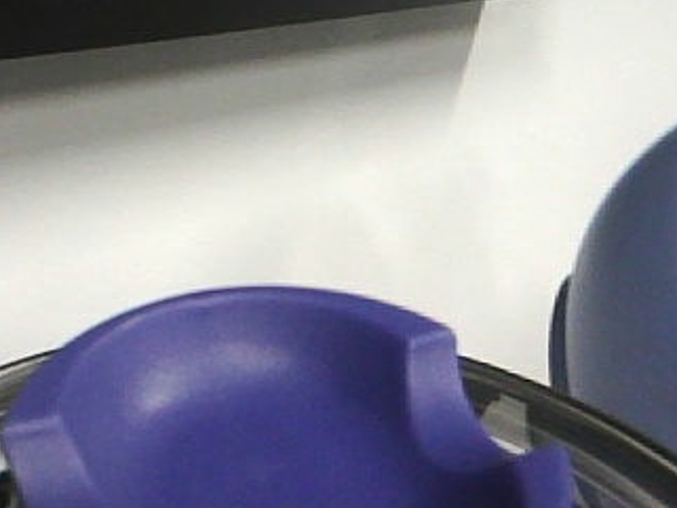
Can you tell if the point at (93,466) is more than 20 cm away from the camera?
no
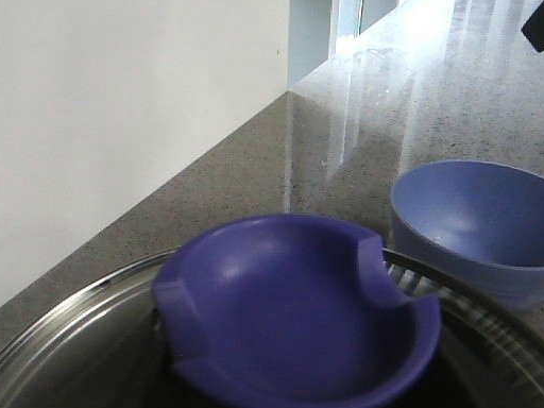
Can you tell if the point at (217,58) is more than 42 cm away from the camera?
yes
